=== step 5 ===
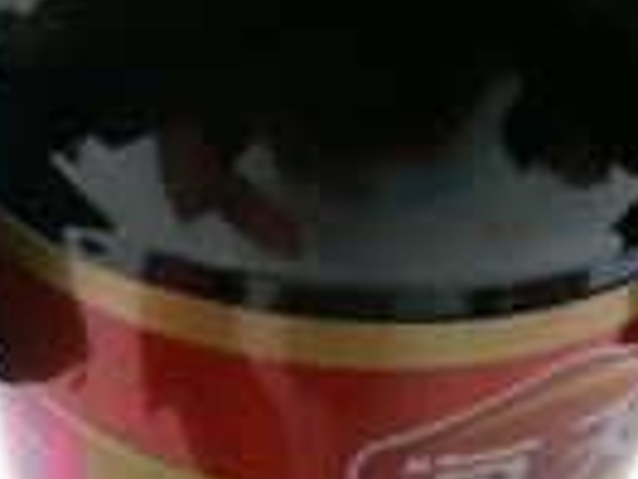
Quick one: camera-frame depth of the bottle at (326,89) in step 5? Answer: 6.0 cm
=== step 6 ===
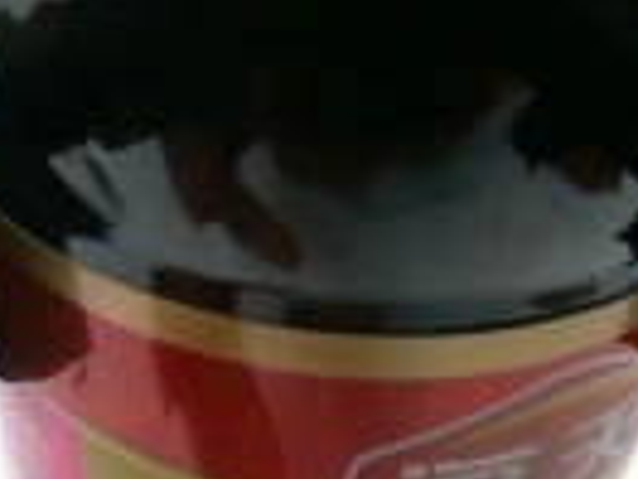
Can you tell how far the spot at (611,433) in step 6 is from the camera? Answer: 8.9 cm
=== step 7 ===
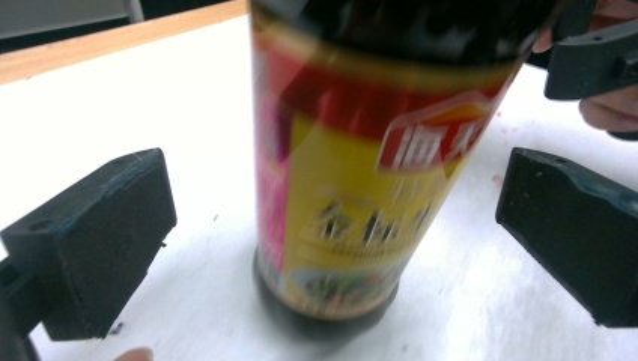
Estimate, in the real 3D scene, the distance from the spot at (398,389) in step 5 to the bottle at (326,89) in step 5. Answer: 2.5 cm
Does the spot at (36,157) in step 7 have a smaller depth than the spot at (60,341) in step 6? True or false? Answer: false
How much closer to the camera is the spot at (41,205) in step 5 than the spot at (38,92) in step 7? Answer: 19.7 cm
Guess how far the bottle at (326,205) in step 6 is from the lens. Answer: 6.5 cm
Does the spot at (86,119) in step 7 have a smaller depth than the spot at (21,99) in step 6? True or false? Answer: false
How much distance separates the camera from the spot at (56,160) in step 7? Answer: 22.1 cm
